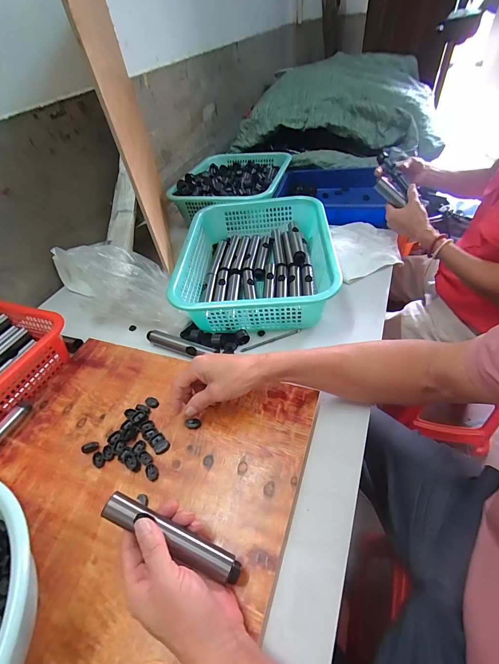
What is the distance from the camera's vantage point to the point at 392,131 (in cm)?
92.4

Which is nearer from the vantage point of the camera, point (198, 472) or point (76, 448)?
point (198, 472)

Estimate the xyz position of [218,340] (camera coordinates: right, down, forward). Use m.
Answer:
(-0.056, 0.016, 0.543)

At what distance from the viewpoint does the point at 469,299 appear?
66.0cm

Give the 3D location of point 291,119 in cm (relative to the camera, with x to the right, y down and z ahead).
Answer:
(14.0, -70.9, 102.1)

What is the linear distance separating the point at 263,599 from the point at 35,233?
78.4 centimetres

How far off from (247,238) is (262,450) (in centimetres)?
54.2

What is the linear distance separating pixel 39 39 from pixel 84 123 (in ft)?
0.512

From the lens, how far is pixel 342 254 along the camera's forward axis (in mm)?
702

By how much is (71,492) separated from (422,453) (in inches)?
22.38

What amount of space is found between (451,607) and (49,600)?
44.9 centimetres

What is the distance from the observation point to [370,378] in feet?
1.293

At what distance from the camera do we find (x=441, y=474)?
1.658ft

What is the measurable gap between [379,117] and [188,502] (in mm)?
1145

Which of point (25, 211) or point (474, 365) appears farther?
point (25, 211)

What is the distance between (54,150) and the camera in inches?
26.50

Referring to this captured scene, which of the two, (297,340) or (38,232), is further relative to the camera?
(38,232)

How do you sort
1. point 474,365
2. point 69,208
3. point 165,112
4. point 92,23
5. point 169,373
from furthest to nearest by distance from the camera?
point 165,112
point 69,208
point 92,23
point 169,373
point 474,365

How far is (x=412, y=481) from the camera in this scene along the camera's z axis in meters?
0.520

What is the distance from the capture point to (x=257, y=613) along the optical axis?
0.954ft

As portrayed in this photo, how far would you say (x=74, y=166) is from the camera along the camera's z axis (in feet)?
2.341

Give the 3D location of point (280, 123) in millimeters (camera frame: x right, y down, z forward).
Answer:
(108, -724, 1063)

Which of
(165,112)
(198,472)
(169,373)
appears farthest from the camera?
(165,112)
